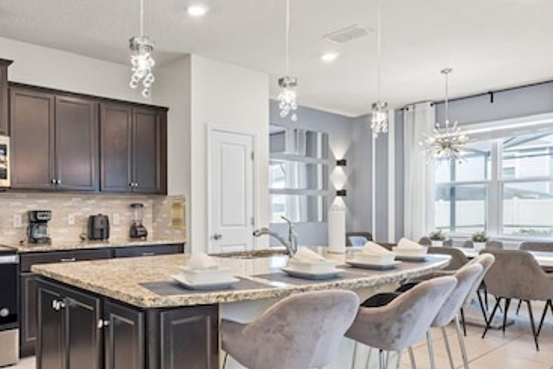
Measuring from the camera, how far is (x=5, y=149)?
3.53 metres

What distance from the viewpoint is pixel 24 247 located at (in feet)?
11.6

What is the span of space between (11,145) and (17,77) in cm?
77

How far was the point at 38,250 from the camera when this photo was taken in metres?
3.52

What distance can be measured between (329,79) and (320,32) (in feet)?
5.24

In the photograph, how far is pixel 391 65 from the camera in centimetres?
550

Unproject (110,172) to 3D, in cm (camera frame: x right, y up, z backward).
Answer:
(-170, 13, -444)

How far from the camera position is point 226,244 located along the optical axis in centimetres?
490

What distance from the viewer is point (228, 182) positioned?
4.99m

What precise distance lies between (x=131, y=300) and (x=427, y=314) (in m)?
1.35

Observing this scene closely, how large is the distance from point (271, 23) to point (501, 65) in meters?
3.03

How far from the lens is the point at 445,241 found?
22.6 ft

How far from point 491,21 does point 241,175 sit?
2.68 meters

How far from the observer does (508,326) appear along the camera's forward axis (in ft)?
17.4

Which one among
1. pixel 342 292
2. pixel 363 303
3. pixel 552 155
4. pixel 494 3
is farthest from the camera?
pixel 552 155

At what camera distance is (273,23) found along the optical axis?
406 centimetres

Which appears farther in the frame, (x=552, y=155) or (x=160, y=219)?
(x=552, y=155)

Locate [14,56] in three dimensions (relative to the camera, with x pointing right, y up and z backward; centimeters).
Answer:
(-250, 123, -403)

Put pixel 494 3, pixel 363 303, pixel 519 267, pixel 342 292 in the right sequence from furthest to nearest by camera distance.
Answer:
1. pixel 519 267
2. pixel 494 3
3. pixel 363 303
4. pixel 342 292

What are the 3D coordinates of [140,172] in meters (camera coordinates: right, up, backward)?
(-1.46, 0.13, -4.70)

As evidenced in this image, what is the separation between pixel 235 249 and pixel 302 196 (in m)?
2.51

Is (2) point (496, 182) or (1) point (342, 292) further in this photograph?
(2) point (496, 182)
